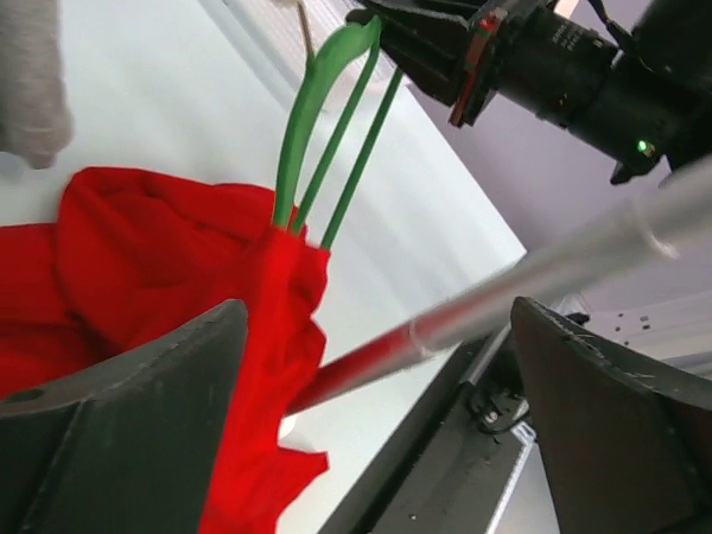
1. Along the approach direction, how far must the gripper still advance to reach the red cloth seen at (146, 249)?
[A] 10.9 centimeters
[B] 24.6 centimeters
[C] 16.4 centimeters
C
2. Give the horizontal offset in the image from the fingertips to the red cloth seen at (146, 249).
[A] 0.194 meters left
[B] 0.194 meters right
A
